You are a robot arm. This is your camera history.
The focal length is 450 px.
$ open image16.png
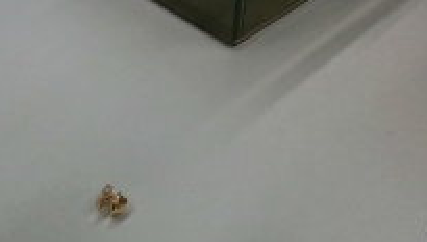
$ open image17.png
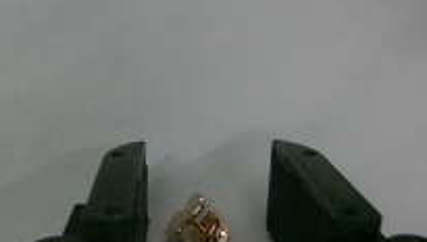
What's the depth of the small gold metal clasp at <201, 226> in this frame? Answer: about 10.6 cm
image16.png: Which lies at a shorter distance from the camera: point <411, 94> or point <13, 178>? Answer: point <13, 178>
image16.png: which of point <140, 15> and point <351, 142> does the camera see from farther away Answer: point <140, 15>
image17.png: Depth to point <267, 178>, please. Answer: about 11.6 cm
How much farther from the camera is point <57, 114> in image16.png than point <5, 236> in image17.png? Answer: 12.7 cm
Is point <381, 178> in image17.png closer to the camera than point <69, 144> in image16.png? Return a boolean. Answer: true
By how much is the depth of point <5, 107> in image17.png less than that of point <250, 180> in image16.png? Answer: 9.4 cm
